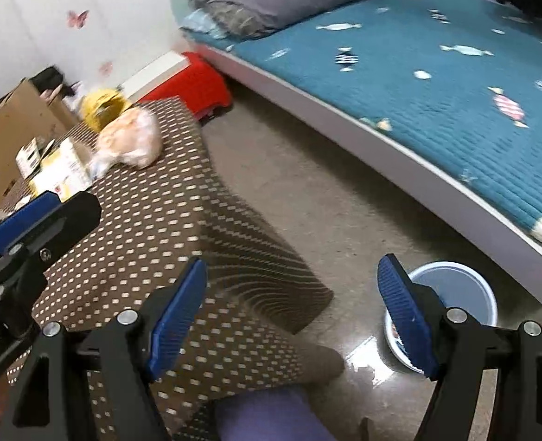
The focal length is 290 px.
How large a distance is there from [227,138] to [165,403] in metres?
1.34

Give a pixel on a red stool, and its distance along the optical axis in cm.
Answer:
(194, 85), 127.8 cm

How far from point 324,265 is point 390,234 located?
0.790ft

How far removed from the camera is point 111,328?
72 mm

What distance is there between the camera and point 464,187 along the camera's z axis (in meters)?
0.46

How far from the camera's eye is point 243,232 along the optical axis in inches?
11.13

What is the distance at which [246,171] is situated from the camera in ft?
4.00

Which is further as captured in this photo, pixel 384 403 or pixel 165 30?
pixel 165 30

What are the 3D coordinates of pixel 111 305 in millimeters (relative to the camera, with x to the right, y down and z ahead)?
(-126, 70, 196)

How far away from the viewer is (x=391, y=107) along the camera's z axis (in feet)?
1.93

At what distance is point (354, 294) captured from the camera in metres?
0.83

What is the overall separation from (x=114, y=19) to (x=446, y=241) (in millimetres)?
1836

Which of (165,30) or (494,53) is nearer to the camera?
(494,53)

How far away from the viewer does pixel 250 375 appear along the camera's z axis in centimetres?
21.0

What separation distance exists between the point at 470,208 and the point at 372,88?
390 millimetres

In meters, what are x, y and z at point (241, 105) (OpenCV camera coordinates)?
(-0.170, -0.634, 1.495)

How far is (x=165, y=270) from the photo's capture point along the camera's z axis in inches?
7.80

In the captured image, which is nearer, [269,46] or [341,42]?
[341,42]

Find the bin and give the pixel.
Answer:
(462, 287)
